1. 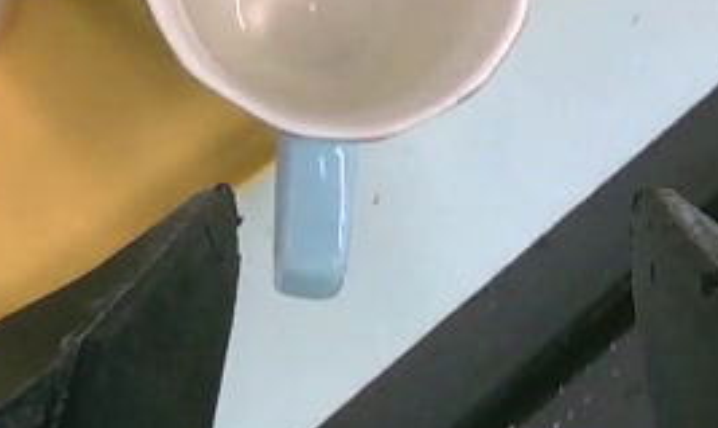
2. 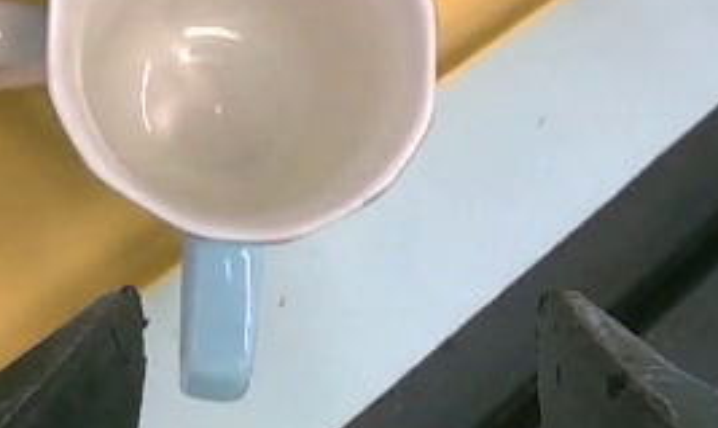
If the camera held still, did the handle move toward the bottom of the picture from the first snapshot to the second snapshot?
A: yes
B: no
A
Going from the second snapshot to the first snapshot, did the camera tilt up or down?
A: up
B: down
B
